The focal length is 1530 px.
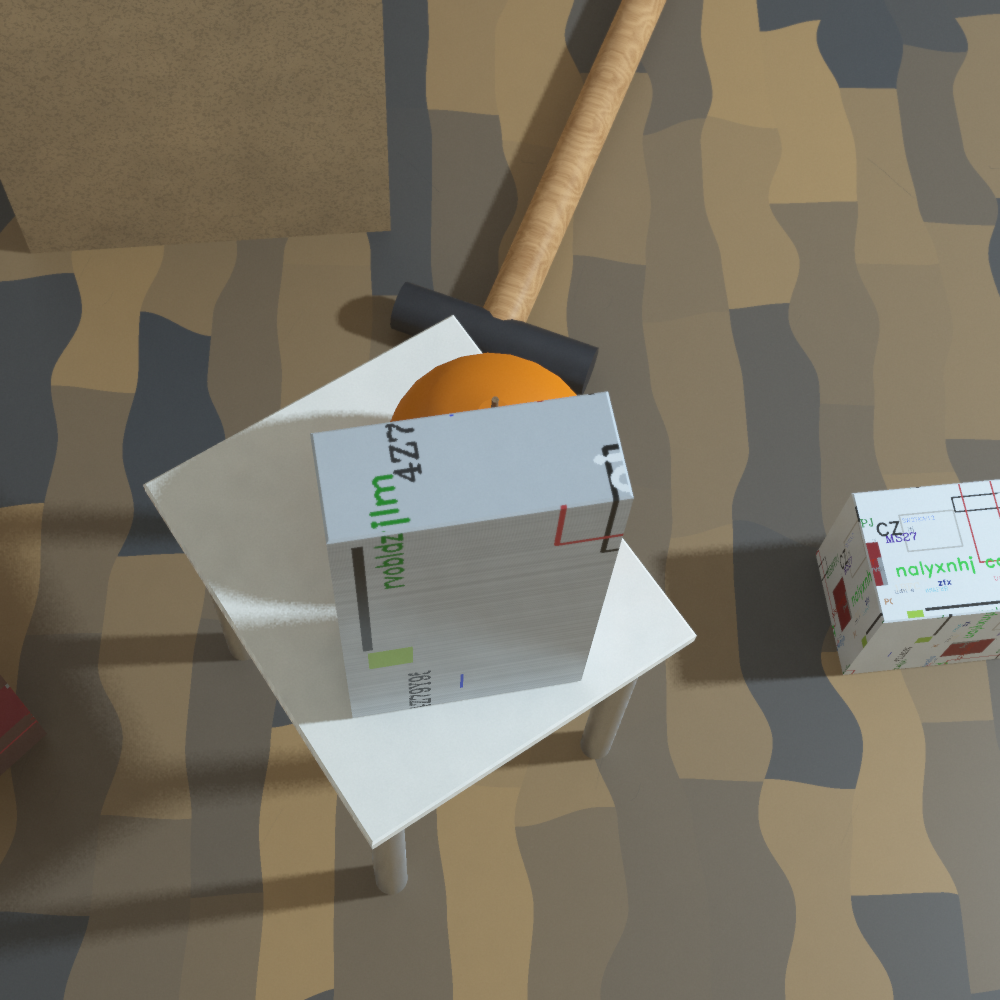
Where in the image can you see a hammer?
[546,221]

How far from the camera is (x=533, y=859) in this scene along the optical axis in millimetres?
722

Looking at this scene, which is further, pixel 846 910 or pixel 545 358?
pixel 545 358

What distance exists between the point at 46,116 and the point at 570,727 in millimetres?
394

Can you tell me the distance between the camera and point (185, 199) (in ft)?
2.699

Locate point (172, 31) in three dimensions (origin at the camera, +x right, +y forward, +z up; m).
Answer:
(-0.151, 0.708, 0.216)

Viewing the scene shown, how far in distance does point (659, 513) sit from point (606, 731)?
0.145 m

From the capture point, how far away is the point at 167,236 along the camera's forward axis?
2.792 ft

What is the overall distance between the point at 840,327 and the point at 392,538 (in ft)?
1.619

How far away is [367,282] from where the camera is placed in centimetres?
85.3

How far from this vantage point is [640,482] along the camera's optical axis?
80.8 cm

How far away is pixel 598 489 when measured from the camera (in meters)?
0.430

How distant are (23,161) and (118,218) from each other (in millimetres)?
66

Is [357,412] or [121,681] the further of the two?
[121,681]

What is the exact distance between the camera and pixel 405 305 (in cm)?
81.9

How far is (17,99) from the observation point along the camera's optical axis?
73.8 centimetres

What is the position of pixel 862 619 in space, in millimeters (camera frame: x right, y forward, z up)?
(172, 728, -57)
